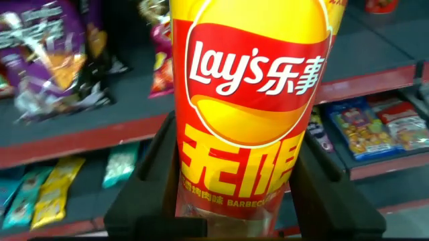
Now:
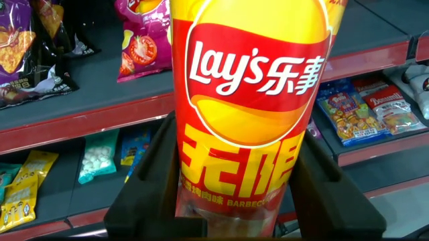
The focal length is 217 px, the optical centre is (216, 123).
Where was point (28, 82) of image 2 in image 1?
[78, 96]
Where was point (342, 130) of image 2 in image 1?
[354, 144]
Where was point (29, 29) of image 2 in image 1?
[81, 53]
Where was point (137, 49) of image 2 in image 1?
[169, 70]
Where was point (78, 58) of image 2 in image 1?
[114, 75]
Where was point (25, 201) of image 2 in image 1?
[56, 201]
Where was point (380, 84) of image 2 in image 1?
[394, 100]
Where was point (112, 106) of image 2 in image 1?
[147, 118]
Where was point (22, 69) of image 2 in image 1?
[73, 86]
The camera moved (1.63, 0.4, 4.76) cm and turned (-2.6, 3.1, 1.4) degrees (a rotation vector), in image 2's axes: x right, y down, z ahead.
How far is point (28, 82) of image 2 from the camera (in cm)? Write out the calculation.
Same point in image 1: (78, 96)
Lens distortion: small
Without the rotation = (78, 96) rotated by (2.6, -3.1, -1.4) degrees = (59, 88)
Disparity in x = 59 − 28 = 31 px
Pixels from centre = 59 − 216 = -157 px
Depth = (focal length × move right − pixels from centre × move ahead) ÷ disparity = (217 × 1.63 − (-157) × 4.76) ÷ 31 = (353.71 − (-747.32)) ÷ 31 = 1101.03 ÷ 31 = 35.5 cm
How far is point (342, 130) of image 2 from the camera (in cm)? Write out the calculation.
Same point in image 1: (354, 144)
Lens distortion: small
Without the rotation = (354, 144) rotated by (2.6, -3.1, -1.4) degrees = (338, 130)
Disparity in x = 338 − 342 = -4 px, too small to triangulate
Depth by eye ≈ 73.6 cm
